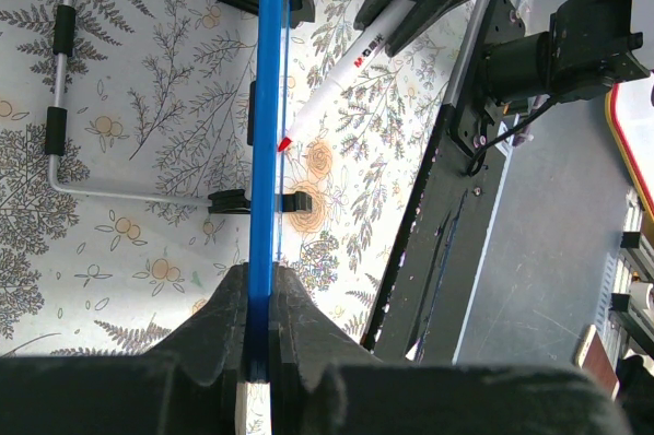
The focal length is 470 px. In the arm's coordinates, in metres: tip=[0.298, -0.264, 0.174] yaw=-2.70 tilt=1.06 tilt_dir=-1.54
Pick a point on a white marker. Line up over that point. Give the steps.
White marker: pixel (368, 45)
Spot straight below the gripper: (110, 263)
Error right in the image ≈ 0.048 m
Error up in the image ≈ 0.088 m
Image right, in the arm's axes = (cos(yaw), sin(yaw)) = (cos(-2.70), sin(-2.70)) = (-0.904, -0.427)
Image up, in the arm's axes = (-sin(yaw), cos(yaw)) = (0.427, -0.904)
Move = error right × image right + error up × image up = 0.048 × (-0.904, -0.427) + 0.088 × (0.427, -0.904) = (-0.006, -0.100) m
Target = tip + move = (0.298, -0.264) + (-0.006, -0.100) = (0.292, -0.364) m
Length of the move = √((-0.006)² + (-0.100)²) = 0.100 m
Already lined up (within 0.02 m)? 0.100 ≥ 0.02, so no
